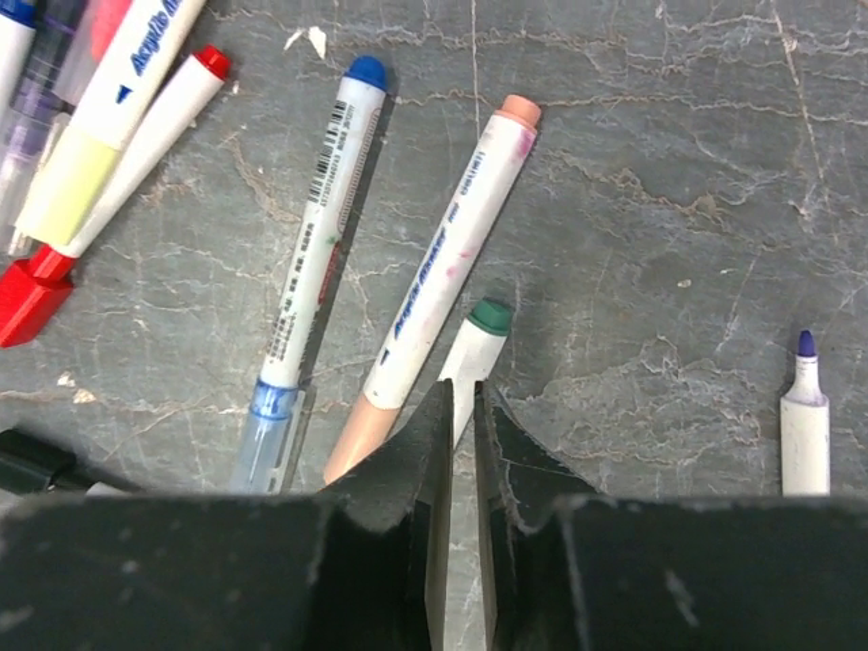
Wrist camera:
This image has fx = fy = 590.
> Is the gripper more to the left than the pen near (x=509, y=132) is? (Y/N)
Y.
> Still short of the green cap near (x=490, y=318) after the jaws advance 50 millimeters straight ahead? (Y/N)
N.
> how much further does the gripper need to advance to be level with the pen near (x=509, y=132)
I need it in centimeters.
5.6 centimeters.
